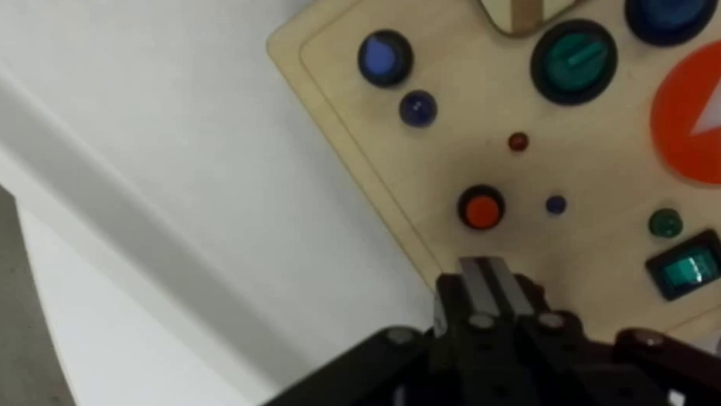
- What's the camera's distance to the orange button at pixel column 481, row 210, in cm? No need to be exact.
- ~16 cm
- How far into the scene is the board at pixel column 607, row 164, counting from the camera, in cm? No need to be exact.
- ~16 cm
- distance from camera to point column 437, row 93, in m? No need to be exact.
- ~0.16 m
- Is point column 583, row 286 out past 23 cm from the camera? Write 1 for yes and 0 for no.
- 0
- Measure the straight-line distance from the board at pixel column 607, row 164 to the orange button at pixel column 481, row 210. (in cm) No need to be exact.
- ~4 cm
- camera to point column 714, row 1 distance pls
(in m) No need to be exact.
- ~0.14 m
